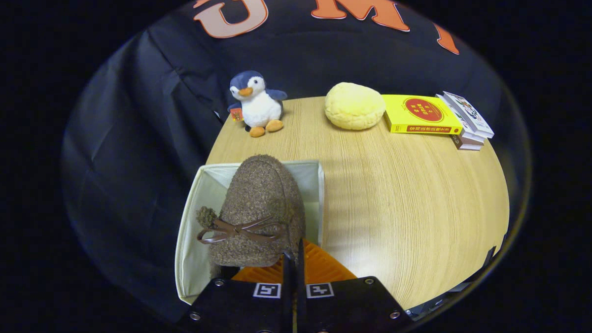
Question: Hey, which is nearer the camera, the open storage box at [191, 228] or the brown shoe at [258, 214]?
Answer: the brown shoe

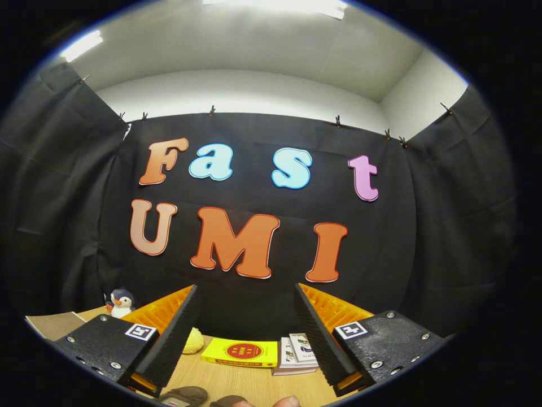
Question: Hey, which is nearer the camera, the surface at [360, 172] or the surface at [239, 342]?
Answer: the surface at [239, 342]

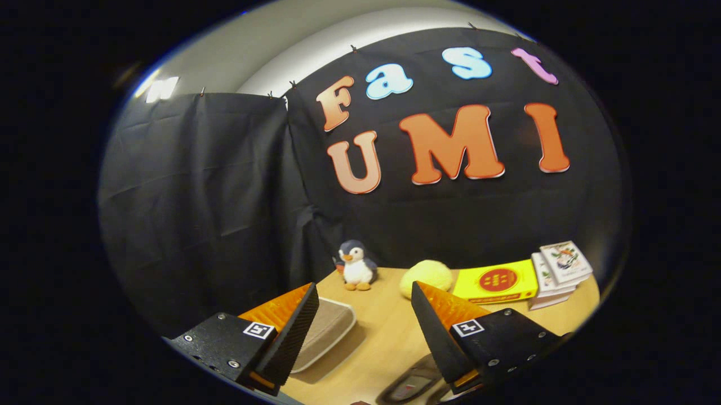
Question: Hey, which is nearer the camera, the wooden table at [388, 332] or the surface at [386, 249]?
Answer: the wooden table at [388, 332]

